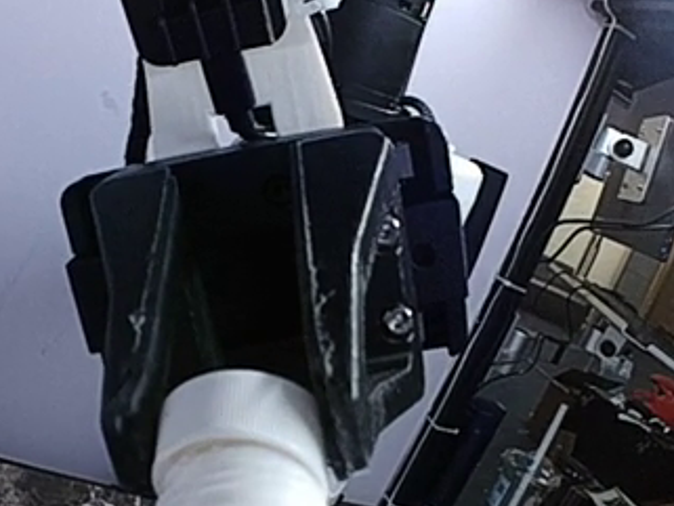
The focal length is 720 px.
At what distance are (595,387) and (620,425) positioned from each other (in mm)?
385

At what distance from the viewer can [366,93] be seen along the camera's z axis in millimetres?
247

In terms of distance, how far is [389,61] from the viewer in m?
0.246

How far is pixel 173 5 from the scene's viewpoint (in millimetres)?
150

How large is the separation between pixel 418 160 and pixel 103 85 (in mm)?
581

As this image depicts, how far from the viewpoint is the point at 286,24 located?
17.4 centimetres

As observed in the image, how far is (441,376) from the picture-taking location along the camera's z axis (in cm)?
91.0

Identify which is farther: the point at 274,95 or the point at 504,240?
the point at 504,240

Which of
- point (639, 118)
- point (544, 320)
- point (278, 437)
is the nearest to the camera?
point (278, 437)

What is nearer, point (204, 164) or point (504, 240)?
point (204, 164)

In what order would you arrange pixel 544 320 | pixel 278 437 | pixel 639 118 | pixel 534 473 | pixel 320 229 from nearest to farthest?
1. pixel 278 437
2. pixel 320 229
3. pixel 639 118
4. pixel 544 320
5. pixel 534 473

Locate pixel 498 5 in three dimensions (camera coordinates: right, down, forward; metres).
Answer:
(0.188, -0.283, 0.781)

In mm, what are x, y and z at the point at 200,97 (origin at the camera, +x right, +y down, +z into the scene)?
(-33, -39, 174)

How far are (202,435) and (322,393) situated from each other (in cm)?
2.0

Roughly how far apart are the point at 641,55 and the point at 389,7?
710 mm

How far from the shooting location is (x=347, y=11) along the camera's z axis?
23.7 cm

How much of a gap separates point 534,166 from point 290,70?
2.370 ft

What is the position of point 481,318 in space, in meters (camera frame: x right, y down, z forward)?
(0.183, 0.079, 0.896)

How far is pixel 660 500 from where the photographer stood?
337.6cm

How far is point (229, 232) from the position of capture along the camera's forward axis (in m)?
0.172

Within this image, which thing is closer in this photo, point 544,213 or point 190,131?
point 190,131

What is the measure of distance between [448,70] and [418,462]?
50.1 cm

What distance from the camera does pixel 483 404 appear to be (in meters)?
0.936
